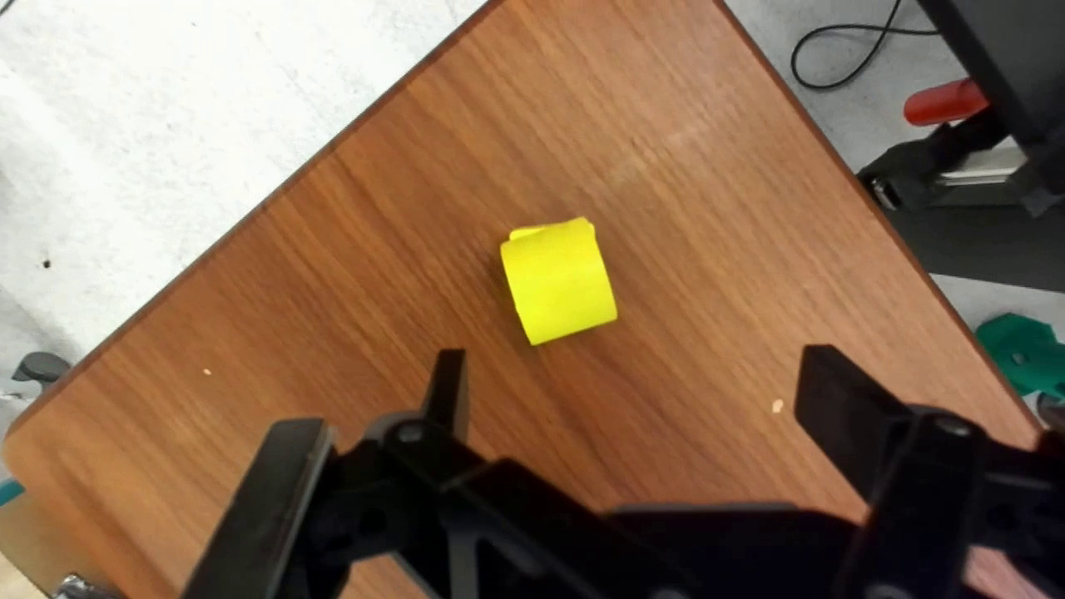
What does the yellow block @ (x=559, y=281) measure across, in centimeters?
3.0 cm.
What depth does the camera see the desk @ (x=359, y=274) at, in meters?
0.238 m.
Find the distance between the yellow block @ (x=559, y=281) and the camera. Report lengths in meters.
0.186 m.
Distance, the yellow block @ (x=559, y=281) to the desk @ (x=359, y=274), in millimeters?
92 mm.
